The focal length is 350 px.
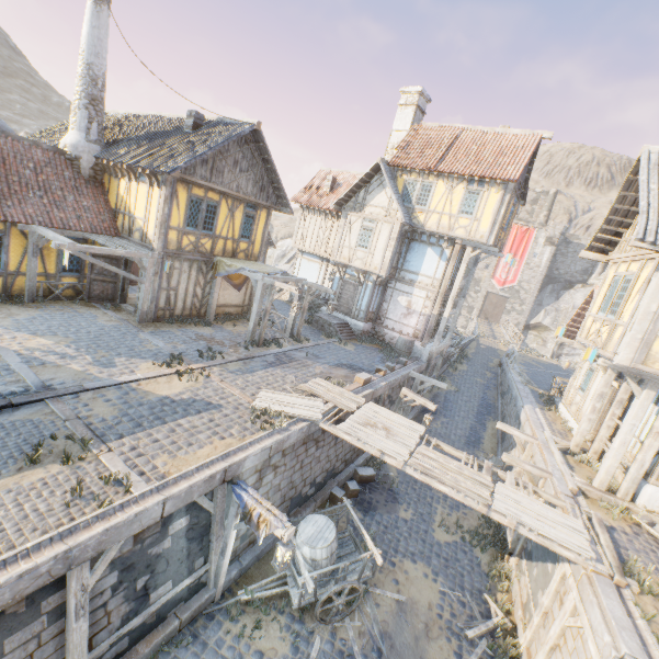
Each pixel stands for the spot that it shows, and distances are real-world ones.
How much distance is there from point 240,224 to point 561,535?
16.0 metres

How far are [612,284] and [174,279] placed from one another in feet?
53.0

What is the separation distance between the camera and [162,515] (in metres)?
6.36

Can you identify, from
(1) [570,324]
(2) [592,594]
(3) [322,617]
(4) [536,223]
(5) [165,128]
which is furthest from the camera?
(4) [536,223]

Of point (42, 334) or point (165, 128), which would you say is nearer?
point (42, 334)

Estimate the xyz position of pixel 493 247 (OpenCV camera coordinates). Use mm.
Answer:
(8511, -4275, 18121)

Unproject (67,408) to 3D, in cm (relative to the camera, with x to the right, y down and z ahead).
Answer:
(-594, 178, 796)

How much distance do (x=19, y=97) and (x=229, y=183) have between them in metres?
93.9

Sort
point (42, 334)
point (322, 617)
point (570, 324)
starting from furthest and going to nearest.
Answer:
point (570, 324), point (42, 334), point (322, 617)

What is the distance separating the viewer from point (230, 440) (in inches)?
333

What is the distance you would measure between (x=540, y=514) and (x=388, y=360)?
1041 centimetres

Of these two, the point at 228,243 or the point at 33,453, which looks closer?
the point at 33,453

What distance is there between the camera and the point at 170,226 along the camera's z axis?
13.7 m

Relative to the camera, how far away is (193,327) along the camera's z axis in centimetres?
1535

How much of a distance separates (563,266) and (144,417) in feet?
182

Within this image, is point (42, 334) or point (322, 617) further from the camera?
point (42, 334)

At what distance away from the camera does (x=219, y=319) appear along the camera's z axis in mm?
17078

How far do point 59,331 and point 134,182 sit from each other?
6.65 metres

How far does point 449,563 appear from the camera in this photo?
10963 millimetres

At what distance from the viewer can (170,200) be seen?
13.3 meters

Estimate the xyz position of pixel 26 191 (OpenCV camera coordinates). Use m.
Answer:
(-11.08, -5.07, 12.70)

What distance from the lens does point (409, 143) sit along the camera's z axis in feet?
65.1

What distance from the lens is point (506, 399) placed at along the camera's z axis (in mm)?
21350
